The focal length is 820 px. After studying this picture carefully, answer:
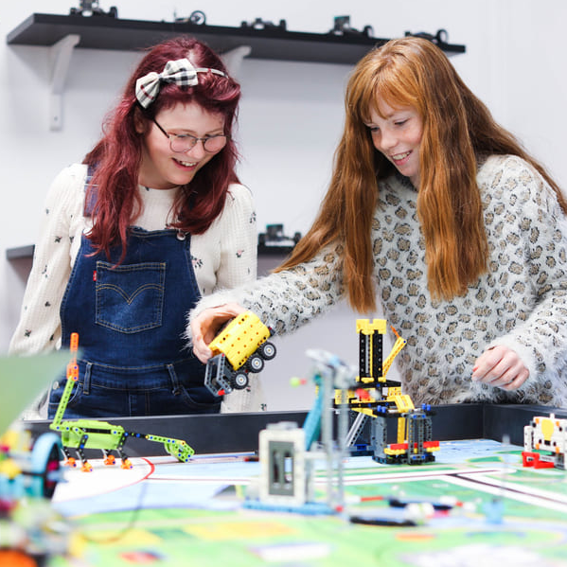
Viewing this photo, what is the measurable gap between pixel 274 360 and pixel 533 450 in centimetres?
151

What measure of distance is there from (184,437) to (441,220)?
0.62m

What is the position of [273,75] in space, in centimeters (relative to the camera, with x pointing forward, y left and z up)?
(267, 3, 68)

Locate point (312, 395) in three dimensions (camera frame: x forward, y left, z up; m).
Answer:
(2.75, -0.10, -0.37)

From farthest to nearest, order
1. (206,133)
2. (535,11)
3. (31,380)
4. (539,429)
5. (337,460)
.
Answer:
(535,11), (206,133), (539,429), (337,460), (31,380)

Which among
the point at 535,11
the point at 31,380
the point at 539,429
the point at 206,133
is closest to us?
the point at 31,380

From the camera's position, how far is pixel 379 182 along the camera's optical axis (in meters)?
1.66

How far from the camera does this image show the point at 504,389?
141 cm

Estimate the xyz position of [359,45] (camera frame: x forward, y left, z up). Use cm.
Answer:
(252, -23, 73)

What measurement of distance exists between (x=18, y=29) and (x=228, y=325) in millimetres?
1414

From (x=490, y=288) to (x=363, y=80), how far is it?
446 mm

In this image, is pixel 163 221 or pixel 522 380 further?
pixel 163 221

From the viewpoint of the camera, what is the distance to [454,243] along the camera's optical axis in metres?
1.50

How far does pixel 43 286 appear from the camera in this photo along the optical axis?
1557 mm

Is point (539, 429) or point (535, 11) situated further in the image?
point (535, 11)

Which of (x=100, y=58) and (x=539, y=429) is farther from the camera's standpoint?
(x=100, y=58)

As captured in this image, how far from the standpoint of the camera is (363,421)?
1.24m

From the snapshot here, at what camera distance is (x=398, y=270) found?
1.61 meters

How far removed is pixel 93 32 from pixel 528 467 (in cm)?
169

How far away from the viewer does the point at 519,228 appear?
1487mm

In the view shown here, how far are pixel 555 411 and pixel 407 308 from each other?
37cm

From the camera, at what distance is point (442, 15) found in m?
2.94

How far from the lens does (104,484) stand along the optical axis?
3.32 ft
